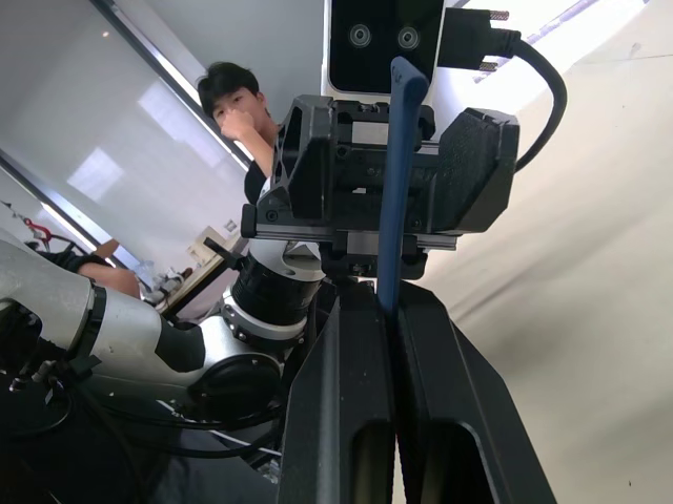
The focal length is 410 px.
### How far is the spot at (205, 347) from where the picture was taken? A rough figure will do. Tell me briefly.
Estimated at 31 centimeters.

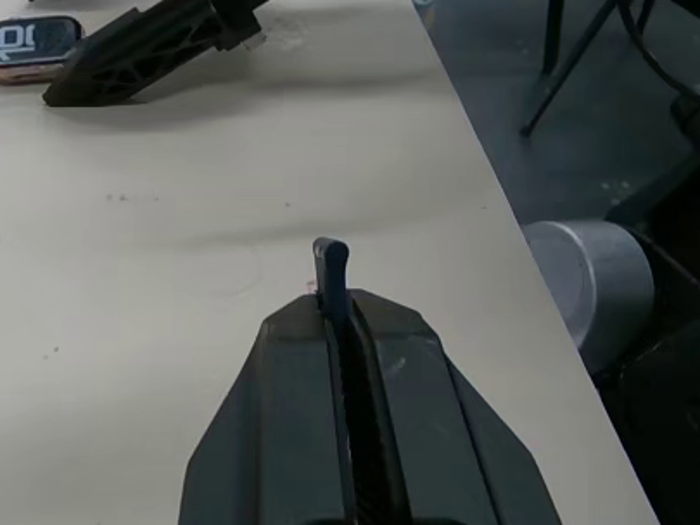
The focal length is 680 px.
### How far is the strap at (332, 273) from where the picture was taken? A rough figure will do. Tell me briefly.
Estimated at 9 centimeters.

